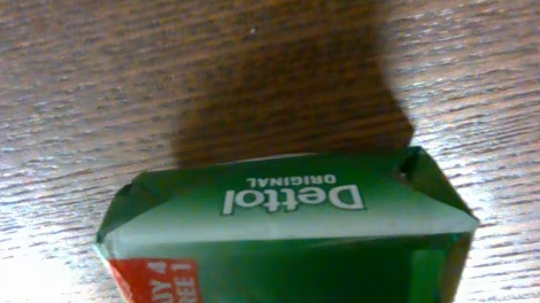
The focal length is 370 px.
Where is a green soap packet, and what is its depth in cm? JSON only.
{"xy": [286, 257], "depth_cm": 5.1}
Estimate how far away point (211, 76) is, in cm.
6.6
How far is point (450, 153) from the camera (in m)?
0.073
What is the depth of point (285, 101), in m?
0.068
